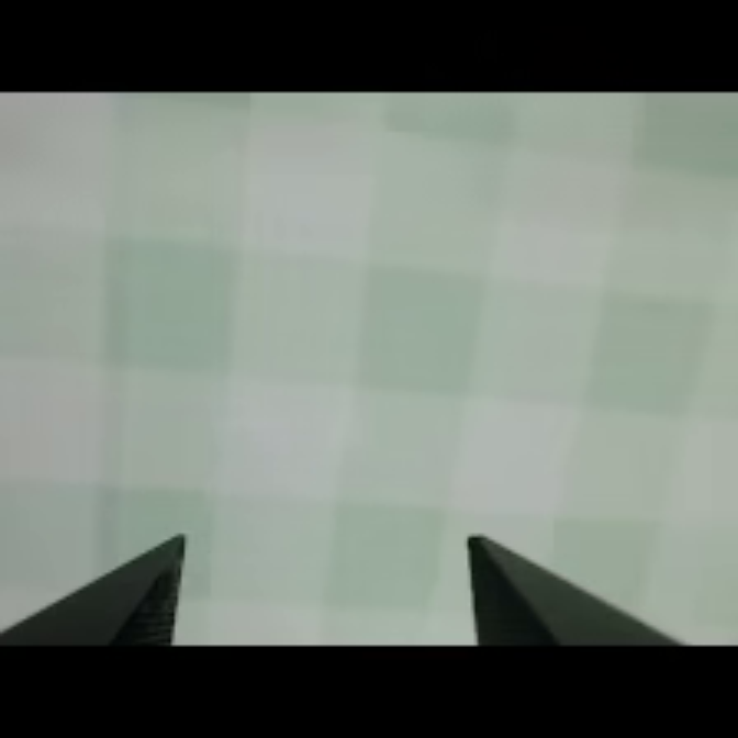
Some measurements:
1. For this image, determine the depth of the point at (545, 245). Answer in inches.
10.1 in
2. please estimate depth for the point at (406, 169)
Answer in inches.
9.6 in
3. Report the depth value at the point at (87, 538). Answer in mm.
260 mm
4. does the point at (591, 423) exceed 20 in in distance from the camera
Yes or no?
No
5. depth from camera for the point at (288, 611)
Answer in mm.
279 mm
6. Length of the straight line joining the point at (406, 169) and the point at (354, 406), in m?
0.080 m
